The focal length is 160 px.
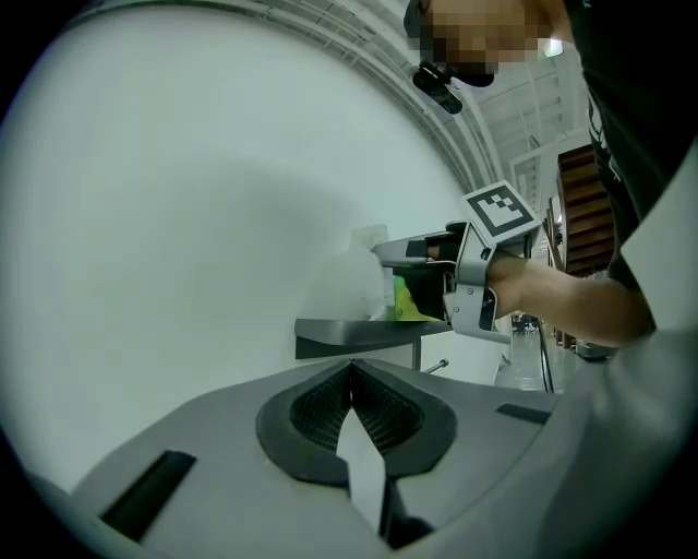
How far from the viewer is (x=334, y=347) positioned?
0.720 ft

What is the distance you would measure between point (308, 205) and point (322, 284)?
0.122m

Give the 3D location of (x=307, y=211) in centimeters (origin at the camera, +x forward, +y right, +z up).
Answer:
(23.2, -6.3, 10.2)

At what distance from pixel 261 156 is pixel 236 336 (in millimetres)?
251

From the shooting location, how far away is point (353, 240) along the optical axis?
0.911 feet

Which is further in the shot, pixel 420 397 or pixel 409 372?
pixel 409 372

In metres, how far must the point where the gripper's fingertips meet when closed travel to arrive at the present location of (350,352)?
0.139

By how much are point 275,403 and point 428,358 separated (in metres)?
0.429

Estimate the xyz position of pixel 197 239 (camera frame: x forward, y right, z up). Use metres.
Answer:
(0.139, -0.164, 0.043)

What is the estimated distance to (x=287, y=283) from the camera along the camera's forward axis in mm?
197

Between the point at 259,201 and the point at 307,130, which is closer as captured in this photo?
the point at 259,201

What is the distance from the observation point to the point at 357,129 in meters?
0.381

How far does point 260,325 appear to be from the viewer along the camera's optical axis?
0.168 m

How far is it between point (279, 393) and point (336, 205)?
27.6cm

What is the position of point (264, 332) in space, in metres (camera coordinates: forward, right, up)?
(0.170, -0.096, -0.061)

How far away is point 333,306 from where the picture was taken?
0.233 metres

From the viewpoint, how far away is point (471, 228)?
0.433 feet

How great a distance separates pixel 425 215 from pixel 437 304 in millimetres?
446

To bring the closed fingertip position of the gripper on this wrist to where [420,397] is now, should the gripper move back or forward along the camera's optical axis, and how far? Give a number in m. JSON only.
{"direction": "back", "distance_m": 0.053}

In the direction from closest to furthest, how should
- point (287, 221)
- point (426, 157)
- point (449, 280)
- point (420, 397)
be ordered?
point (420, 397)
point (449, 280)
point (287, 221)
point (426, 157)

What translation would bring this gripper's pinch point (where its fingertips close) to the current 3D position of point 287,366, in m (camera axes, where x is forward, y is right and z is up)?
(0.068, -0.082, -0.052)

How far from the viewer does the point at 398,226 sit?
1.274 ft

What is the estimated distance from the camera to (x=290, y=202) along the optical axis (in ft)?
0.713

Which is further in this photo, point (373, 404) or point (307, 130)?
point (307, 130)

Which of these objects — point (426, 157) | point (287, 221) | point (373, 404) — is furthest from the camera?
point (426, 157)

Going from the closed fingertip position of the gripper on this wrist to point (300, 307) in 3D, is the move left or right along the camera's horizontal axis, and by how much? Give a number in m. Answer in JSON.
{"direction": "left", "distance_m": 0.070}

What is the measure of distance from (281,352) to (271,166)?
260mm
